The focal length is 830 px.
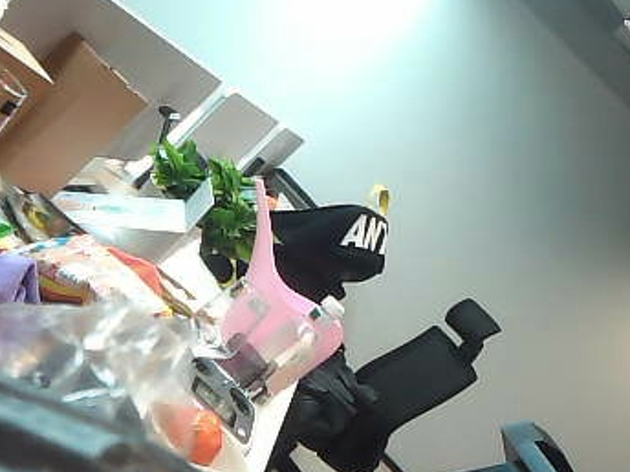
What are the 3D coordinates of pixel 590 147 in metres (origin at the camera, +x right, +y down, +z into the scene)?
(1.599, -0.518, 4.839)

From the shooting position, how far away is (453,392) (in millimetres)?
3126

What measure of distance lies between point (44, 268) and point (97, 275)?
2.39 inches

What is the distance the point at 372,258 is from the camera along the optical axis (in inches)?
79.53

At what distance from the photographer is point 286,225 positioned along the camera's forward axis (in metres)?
1.966

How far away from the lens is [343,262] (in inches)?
78.19

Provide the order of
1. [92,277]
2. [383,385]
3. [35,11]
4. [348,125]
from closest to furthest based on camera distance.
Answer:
[92,277]
[35,11]
[383,385]
[348,125]

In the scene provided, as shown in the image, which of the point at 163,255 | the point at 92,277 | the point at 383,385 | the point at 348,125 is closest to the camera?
the point at 92,277

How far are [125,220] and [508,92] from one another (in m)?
3.789

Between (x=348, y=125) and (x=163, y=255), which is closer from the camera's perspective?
(x=163, y=255)

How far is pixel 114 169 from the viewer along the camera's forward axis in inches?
79.73

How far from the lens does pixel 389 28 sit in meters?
4.650

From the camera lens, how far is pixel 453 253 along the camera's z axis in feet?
15.546

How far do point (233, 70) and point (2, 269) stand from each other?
12.222 ft

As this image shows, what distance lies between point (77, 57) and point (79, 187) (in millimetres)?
529

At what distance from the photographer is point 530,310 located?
480.5cm

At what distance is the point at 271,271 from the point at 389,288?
326.8 centimetres

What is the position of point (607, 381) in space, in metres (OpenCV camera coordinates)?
(1.676, 0.832, 4.878)

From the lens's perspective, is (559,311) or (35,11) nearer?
(35,11)

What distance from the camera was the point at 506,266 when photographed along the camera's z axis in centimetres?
478.2

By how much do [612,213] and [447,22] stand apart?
4.799ft

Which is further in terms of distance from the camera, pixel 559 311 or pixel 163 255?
pixel 559 311

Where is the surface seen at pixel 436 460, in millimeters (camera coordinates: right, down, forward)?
(676, 1245, 4729)
